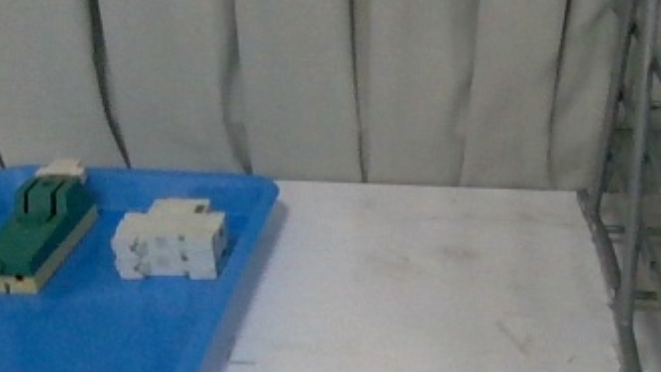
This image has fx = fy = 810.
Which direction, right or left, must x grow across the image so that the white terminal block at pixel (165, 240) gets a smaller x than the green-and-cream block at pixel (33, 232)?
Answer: Left
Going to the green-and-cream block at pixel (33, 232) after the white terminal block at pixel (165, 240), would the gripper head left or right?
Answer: Left
